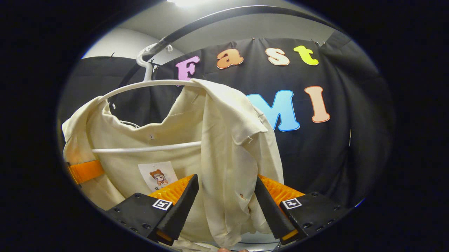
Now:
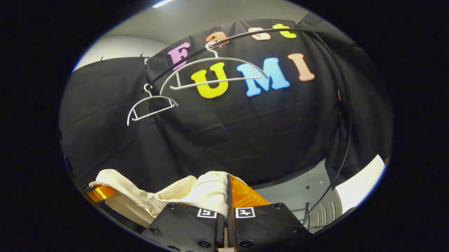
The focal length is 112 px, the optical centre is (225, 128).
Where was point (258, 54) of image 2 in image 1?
[271, 83]
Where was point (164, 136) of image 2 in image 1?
hidden
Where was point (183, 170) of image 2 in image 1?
hidden
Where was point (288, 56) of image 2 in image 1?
[305, 89]
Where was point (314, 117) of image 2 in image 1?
[317, 163]
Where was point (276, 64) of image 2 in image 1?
[290, 99]
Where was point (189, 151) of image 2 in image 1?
hidden
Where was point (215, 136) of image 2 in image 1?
hidden
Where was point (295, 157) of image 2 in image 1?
hidden
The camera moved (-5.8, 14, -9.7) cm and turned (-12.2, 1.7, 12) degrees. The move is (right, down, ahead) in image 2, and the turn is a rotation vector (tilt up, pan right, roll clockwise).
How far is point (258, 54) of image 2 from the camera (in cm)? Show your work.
Same point in image 1: (271, 83)
Lens distortion: too large to triangulate
Depth by eye ≈ 68.5 cm
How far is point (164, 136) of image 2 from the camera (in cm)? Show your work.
Same point in image 1: hidden, so can't triangulate
Depth by eye ≈ 104.2 cm
